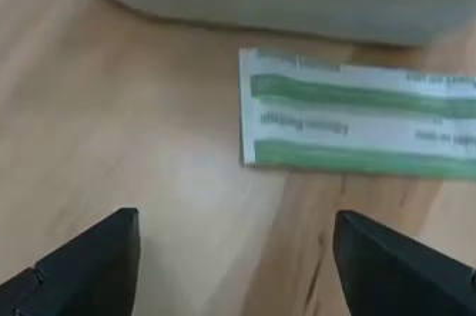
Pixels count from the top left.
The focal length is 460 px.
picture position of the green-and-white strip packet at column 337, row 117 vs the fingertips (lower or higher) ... higher
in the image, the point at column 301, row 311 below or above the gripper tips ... below
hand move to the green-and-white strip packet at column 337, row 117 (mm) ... 30 right, 21 up, 30 forward
